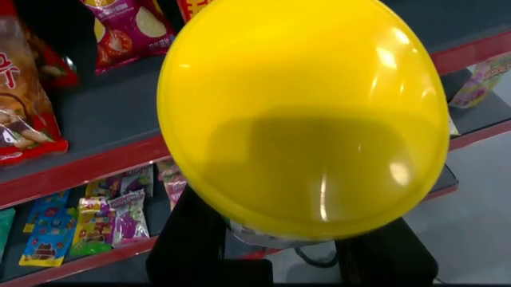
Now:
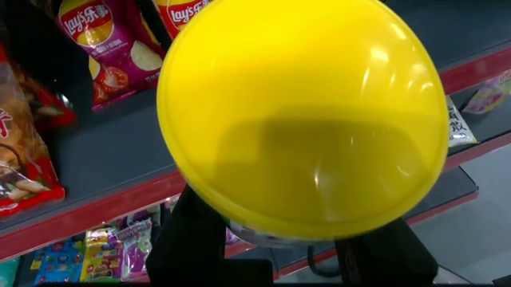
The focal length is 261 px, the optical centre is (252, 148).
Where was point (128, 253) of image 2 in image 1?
[121, 221]
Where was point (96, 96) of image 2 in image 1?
[99, 59]
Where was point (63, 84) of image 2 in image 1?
[67, 46]
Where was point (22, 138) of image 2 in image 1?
[28, 91]
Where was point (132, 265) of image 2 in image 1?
[123, 232]
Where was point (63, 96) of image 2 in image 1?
[68, 59]
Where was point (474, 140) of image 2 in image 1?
[456, 132]
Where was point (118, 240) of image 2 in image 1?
[111, 208]
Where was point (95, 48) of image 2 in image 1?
[102, 10]
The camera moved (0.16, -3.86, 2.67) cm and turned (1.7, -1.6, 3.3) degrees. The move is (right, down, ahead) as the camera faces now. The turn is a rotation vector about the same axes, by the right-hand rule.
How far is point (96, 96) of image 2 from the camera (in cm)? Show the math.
Match in image 1: (99, 59)
Lens distortion: small
Corrected for the turn = (99, 59) rotated by (-1.7, 1.6, -3.3) degrees = (105, 77)
Disparity in y = 77 − 96 = -19 px
Pixels from centre = 77 − 148 = -71 px
Depth = (focal length × move down − pixels from centre × move ahead) ÷ disparity = (261 × (-3.86) − (-71) × 2.67) ÷ (-19) = (-1007.46 − (-189.57)) ÷ (-19) = -817.89 ÷ (-19) = 43.0 cm
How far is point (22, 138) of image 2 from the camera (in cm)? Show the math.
Match in image 1: (28, 91)
Lens distortion: small
Corrected for the turn = (28, 91) rotated by (-1.7, 1.6, -3.3) degrees = (39, 113)
Disparity in y = 113 − 138 = -25 px
Pixels from centre = 113 − 148 = -35 px
Depth = (focal length × move down − pixels from centre × move ahead) ÷ disparity = (261 × (-3.86) − (-35) × 2.67) ÷ (-25) = (-1007.46 − (-93.45)) ÷ (-25) = -914.01 ÷ (-25) = 36.6 cm
